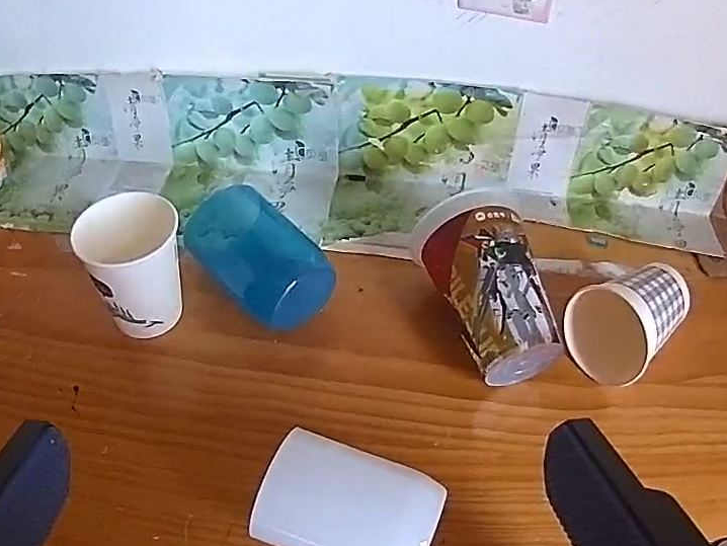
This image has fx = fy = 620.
### If the white paper cup seen at <122, 237> slid sideways at a constant speed, which way, right or left, would get it out of the photo sooner?
left

### Someone behind the camera has a finger on the printed cup seen at <470, 241>. Should I tell them to slide it left or right to reach the white plastic cup seen at <340, 507>?
left

### If pixel rows were numbered from the bottom of the photo upward, which of the white plastic cup seen at <340, 507> or the white paper cup seen at <122, 237> would sit on a higher-numbered row?
the white paper cup

### Which direction, as seen by the camera, would carry the white plastic cup seen at <340, 507> away from the white paper cup seen at <122, 237> rather than toward it: right or left?
right

